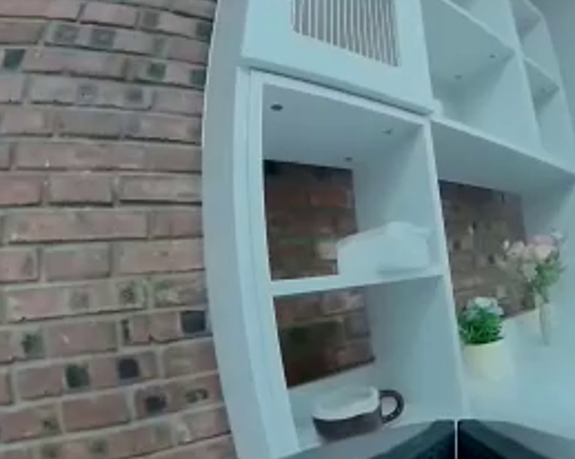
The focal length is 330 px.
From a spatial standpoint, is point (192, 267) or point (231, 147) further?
point (192, 267)

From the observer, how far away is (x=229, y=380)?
1.534 ft

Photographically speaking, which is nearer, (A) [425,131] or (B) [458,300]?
(A) [425,131]

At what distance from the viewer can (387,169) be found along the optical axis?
22.80 inches

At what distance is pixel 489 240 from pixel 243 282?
0.927 m

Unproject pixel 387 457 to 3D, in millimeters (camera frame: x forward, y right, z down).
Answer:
(77, 21, 61)

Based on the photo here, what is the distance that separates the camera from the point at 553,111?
2.702 feet

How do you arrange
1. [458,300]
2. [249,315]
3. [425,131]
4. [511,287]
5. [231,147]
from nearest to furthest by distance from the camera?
[249,315] → [231,147] → [425,131] → [458,300] → [511,287]

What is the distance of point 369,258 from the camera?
0.427 m

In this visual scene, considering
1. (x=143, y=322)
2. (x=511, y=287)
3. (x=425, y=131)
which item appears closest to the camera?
(x=425, y=131)

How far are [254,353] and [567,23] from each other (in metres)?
1.471

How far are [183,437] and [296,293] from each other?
0.399 meters

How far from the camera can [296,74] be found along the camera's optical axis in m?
0.420

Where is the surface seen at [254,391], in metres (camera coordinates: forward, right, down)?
(0.345, -0.043, 0.162)

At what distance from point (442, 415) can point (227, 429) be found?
38.6 cm

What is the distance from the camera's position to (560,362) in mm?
524

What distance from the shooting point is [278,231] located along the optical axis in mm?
711

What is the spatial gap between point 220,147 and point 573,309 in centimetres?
103.9

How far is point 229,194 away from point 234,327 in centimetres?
14.6

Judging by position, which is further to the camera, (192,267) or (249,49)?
(192,267)

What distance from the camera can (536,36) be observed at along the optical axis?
0.878 m

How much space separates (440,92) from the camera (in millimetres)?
883

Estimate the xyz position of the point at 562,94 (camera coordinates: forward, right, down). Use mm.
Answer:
(813, 841, -491)
